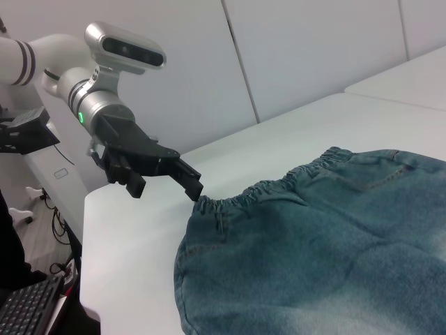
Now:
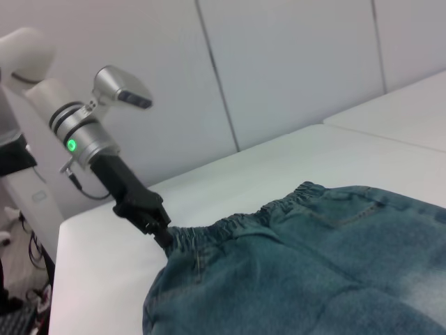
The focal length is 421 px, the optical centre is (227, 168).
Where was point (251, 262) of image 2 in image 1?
[278, 224]
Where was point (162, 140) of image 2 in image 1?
[184, 112]
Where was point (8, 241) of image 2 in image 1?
[31, 219]
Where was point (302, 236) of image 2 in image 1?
[329, 200]
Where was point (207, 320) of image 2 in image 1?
[235, 278]
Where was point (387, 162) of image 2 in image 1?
[414, 129]
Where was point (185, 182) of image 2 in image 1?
[206, 153]
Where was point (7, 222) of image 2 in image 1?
[28, 201]
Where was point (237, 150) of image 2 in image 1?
[258, 121]
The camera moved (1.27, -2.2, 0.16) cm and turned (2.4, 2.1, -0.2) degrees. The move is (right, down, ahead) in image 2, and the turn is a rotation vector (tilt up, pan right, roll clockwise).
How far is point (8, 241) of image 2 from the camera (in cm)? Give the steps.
Match in image 1: (31, 219)
Lens distortion: small
Corrected for the turn = (31, 219) rotated by (-2.4, -2.1, 0.2) degrees = (10, 237)
Shift in y = 237 - 241 = -4 px, too small to triangulate
Depth ~ 292.4 cm
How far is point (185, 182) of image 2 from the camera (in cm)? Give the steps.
Match in image 1: (206, 153)
Lens distortion: small
Corrected for the turn = (206, 153) rotated by (-2.4, -2.1, 0.2) degrees = (191, 171)
Shift in y = 171 - 182 = -11 px
Pixels from centre = 171 - 168 = 3 px
Depth = (focal length * move down - pixels from centre * move ahead) / shift = (421 * (-2.2) - 3 * 0.16) / (-11) = (-926.2 - 0.48) / (-11) = -926.68 / (-11) = 84.2 cm
